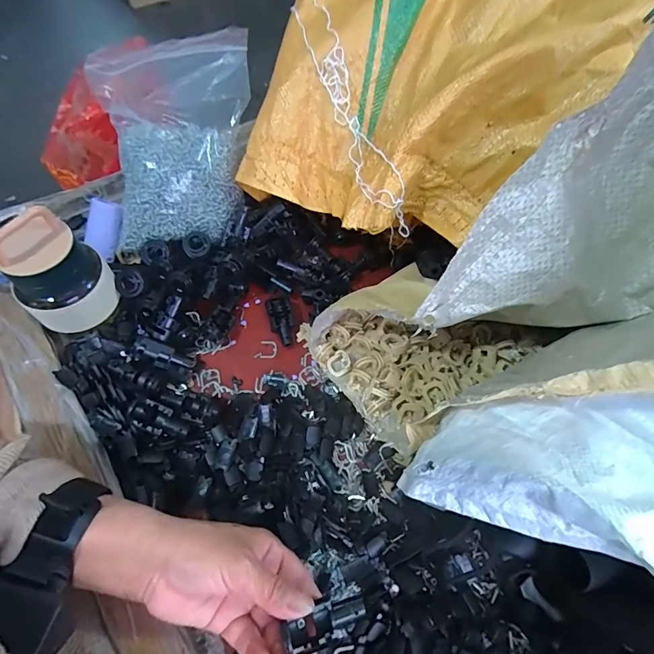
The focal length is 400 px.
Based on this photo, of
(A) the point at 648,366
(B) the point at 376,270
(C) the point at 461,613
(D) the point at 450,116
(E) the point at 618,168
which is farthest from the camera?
(B) the point at 376,270

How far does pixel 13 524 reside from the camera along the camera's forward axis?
239 millimetres

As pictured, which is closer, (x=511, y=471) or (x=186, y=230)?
(x=511, y=471)

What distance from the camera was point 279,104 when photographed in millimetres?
381

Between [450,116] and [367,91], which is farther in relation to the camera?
[367,91]

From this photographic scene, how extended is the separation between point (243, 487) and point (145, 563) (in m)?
0.102

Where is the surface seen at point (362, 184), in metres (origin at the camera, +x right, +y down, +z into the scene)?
(0.032, -0.130, 0.366)

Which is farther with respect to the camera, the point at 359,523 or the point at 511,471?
the point at 359,523

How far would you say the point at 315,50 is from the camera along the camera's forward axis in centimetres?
36.5

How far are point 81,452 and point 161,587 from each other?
0.161 metres

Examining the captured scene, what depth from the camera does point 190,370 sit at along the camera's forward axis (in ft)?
1.281

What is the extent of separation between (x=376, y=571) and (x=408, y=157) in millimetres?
341

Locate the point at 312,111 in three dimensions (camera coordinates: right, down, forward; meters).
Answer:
(-0.014, -0.208, 0.386)

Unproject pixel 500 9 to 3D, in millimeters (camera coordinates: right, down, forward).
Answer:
(147, -269, 339)

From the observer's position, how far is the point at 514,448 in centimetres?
27.0

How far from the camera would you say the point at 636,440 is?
0.929ft

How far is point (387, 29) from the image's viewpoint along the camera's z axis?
0.362m

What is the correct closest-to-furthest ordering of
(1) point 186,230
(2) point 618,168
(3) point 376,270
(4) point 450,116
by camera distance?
(2) point 618,168, (4) point 450,116, (1) point 186,230, (3) point 376,270

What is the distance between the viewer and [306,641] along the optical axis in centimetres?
24.9

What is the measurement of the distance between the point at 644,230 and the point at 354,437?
0.280 m

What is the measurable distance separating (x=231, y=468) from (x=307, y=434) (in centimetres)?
7.2

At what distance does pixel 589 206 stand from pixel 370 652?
35.0 cm

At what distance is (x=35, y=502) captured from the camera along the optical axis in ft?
0.810
